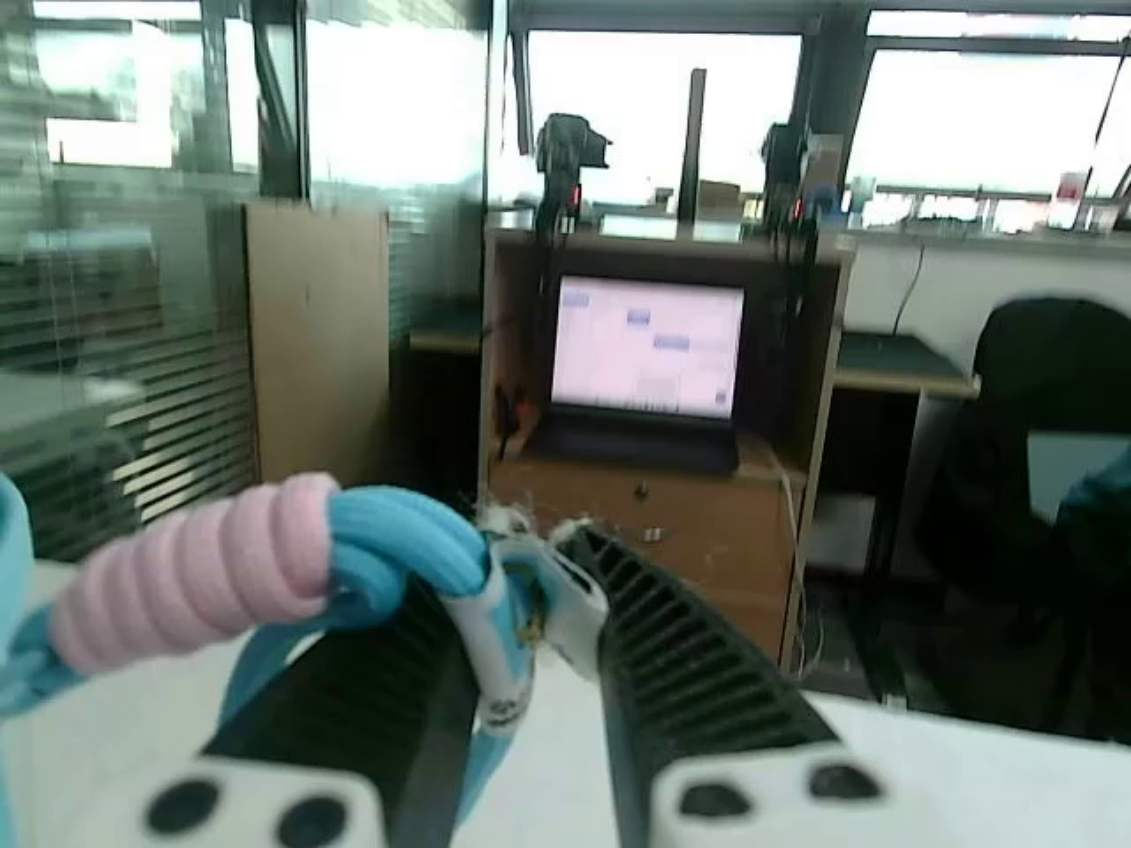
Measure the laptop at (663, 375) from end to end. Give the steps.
True size ≈ 32.8 cm
Edge pixels: (554, 367), (735, 381)
Size in pixels = √((735 − 554)² + (381 − 367)²) = 182 px
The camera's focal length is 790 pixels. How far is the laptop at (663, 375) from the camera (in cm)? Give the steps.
Distance from the camera = focal length × true size ÷ size in pixels = 790 × 32.8 ÷ 182 = 142.4 cm
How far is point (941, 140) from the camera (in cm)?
219.5
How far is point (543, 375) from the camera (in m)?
1.42
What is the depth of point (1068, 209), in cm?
218.9
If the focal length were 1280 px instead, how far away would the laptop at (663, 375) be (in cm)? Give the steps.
Distance from the camera = focal length × true size ÷ size in pixels = 1280 × 32.8 ÷ 182 = 230.7 cm
